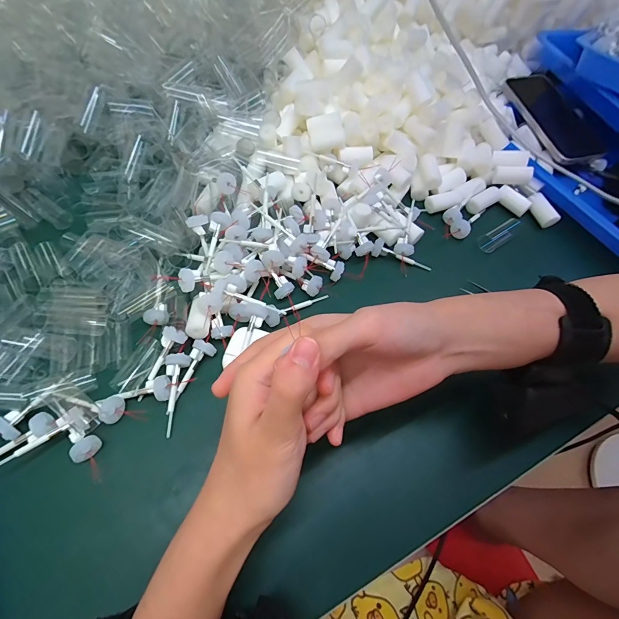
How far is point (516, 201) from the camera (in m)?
0.403
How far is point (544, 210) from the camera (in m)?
0.399
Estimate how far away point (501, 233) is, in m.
0.385
